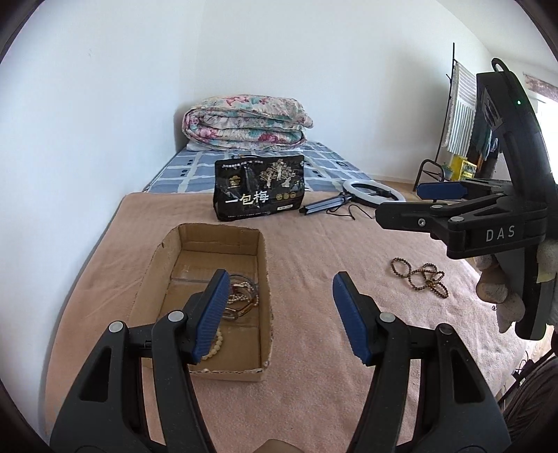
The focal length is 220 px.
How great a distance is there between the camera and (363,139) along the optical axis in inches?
70.60

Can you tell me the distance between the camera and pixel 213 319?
0.084 metres

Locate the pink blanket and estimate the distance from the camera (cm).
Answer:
(314, 265), 41.6 cm

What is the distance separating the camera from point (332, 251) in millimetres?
459

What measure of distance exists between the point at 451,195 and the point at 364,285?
0.258m

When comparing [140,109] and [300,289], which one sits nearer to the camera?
[300,289]

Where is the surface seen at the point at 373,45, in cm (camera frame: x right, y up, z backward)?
(82.8, 154.4, -129.6)

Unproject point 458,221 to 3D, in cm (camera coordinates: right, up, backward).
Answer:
(8.1, -0.1, -7.2)

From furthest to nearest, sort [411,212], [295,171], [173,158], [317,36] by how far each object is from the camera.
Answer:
[317,36]
[173,158]
[295,171]
[411,212]

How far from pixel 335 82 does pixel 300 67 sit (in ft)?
1.053

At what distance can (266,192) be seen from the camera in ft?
1.770

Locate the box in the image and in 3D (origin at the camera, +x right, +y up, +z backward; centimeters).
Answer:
(235, 345), at (-5.9, -17.0, -24.9)

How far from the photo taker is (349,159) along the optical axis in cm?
188.1

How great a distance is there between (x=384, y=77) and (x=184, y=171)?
6.100 ft

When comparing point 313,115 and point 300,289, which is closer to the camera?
point 300,289

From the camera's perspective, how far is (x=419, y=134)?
1.807 metres

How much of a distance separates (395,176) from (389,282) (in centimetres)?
204.9

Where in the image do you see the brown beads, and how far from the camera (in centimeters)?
(420, 279), 39.2 centimeters

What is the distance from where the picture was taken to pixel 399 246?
49.4 centimetres

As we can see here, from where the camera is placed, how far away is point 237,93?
4.623ft
